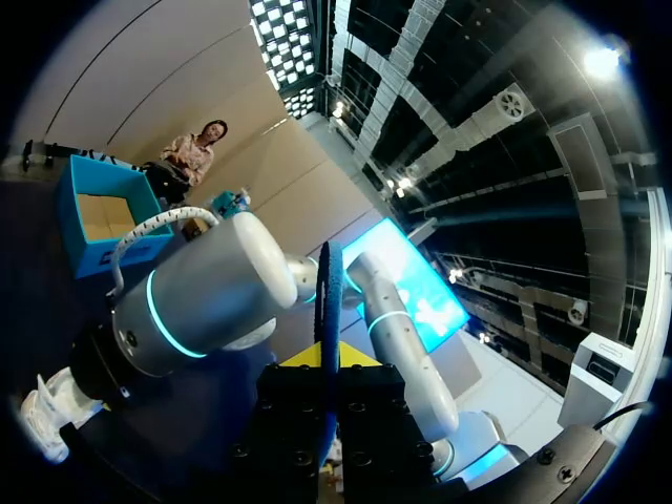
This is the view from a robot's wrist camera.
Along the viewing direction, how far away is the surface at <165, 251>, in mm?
The camera is 688 mm from the surface at <165, 251>.
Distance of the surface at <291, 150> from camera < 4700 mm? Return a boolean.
true
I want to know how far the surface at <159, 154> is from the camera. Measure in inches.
Roughly 62.9 in from the viewpoint.
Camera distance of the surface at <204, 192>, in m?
Estimated at 2.345 m.
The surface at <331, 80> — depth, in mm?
4567 mm, roughly.
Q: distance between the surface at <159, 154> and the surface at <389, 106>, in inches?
Just about 172.0 in.
